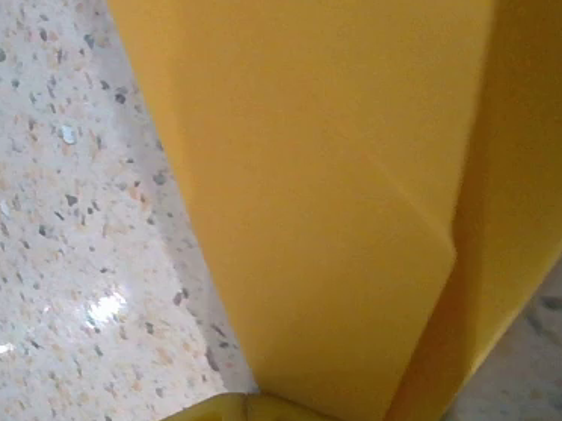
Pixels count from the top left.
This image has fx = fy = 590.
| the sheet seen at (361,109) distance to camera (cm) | 7 |
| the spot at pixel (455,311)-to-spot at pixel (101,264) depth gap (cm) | 5 |
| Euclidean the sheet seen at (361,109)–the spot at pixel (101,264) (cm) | 7 |
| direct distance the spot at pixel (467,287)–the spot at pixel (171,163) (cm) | 5 |
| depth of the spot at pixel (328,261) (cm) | 8 |
